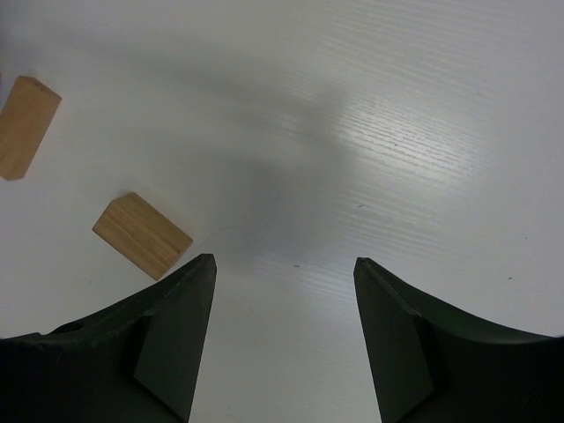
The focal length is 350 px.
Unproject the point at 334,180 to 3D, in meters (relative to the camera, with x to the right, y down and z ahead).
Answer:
(0.033, -0.025, 0.247)

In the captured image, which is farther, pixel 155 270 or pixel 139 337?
pixel 155 270

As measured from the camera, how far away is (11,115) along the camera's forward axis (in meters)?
0.242

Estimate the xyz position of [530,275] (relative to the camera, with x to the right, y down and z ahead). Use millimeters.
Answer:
(178, 44, 252)

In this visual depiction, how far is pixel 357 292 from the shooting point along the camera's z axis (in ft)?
0.473

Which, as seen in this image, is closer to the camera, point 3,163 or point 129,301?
point 129,301

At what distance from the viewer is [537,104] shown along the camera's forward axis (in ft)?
0.728

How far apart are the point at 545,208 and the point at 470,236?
2.09 inches

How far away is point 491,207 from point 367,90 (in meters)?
0.120

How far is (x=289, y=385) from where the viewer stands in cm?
29.7

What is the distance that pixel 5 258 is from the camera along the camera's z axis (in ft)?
0.946

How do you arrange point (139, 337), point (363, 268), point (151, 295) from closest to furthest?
point (139, 337)
point (151, 295)
point (363, 268)

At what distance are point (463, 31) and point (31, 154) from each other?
0.313 meters

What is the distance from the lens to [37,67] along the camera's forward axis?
244mm

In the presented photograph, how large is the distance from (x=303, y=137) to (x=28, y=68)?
0.203 metres

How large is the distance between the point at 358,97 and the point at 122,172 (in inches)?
7.09

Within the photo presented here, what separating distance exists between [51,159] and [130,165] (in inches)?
2.50

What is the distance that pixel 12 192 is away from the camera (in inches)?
10.71

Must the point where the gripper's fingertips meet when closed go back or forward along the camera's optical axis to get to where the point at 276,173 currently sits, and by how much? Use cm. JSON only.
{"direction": "forward", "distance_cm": 10.0}

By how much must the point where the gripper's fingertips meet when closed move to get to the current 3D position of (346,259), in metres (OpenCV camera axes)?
(0.047, 0.011, 0.113)

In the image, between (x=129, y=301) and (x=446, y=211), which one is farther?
(x=446, y=211)

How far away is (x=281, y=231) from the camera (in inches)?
10.24

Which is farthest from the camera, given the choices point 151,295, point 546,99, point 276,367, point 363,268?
point 276,367

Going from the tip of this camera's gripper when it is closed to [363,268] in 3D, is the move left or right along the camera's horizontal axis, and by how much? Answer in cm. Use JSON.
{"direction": "right", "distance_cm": 3.1}

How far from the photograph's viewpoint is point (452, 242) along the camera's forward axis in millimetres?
251

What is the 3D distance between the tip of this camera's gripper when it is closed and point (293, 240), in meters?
0.113

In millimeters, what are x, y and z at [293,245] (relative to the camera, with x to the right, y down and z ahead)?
(4, 22, 262)
